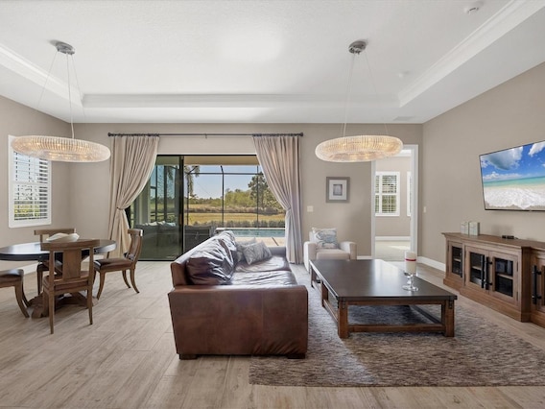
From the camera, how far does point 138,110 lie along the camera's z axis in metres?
5.05

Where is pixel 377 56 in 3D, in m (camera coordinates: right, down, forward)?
(1.34, -1.90, 3.71)

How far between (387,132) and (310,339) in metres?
4.92

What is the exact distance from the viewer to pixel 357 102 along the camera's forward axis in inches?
200

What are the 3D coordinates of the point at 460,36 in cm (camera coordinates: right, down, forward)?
(211, -189, 330)

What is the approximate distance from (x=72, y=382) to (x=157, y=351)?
2.04ft

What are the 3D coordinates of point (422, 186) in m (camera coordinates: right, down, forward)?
(3.15, -0.37, 6.12)

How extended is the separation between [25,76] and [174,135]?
2.56m

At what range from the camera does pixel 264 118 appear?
563cm

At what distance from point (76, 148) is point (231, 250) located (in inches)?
92.9

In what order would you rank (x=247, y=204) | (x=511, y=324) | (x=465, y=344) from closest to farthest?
1. (x=465, y=344)
2. (x=511, y=324)
3. (x=247, y=204)

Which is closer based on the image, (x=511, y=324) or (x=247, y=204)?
(x=511, y=324)

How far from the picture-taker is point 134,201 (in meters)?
6.01

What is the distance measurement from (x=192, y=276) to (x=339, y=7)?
284 centimetres

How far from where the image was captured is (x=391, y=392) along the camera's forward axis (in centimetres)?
195

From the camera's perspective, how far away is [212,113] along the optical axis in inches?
206

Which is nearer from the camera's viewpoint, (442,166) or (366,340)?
(366,340)

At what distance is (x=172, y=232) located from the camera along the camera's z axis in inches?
238

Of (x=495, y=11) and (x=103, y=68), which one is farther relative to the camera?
(x=103, y=68)

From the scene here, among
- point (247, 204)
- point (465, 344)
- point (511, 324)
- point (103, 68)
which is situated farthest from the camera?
point (247, 204)

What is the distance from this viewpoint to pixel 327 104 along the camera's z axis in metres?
5.05

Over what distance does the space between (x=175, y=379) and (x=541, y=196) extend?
4.31 m

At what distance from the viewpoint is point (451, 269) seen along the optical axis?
4416 millimetres
